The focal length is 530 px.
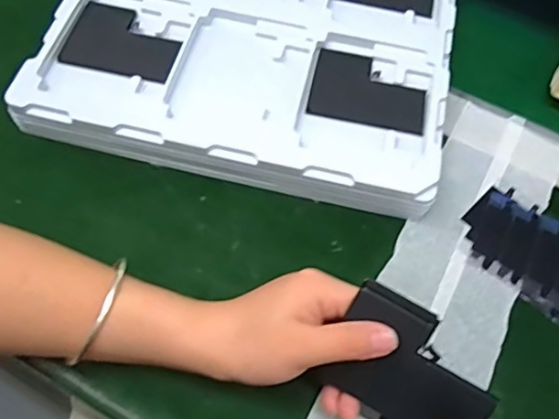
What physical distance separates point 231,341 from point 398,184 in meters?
0.159

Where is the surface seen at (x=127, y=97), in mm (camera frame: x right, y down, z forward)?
(-114, -85, 398)

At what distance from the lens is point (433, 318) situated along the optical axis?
28.6cm

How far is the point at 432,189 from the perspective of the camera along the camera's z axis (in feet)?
1.227

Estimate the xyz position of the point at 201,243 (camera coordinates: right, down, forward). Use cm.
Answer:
(-5.5, 2.3, 38.3)

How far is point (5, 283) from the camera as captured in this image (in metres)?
0.301

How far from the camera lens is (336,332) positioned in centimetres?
29.0

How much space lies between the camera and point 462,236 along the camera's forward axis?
39.5cm

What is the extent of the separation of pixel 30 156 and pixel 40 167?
0.014 metres

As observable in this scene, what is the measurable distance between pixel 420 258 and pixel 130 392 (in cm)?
21.2

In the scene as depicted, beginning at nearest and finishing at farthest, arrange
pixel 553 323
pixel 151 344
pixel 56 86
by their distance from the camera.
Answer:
pixel 151 344, pixel 553 323, pixel 56 86

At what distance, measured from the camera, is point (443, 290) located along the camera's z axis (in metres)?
0.378

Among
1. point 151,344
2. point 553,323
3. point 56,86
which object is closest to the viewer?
point 151,344

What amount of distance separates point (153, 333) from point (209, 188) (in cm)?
13.2

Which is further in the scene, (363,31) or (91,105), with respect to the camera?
(363,31)

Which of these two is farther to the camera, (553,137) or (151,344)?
(553,137)

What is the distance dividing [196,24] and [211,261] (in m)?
0.196

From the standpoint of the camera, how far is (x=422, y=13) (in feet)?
1.499

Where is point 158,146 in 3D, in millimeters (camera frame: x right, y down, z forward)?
(-87, -46, 383)

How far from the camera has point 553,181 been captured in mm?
416

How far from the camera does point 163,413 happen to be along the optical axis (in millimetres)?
331

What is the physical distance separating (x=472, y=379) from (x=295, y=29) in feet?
0.959

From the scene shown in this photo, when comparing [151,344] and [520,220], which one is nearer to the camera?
[151,344]
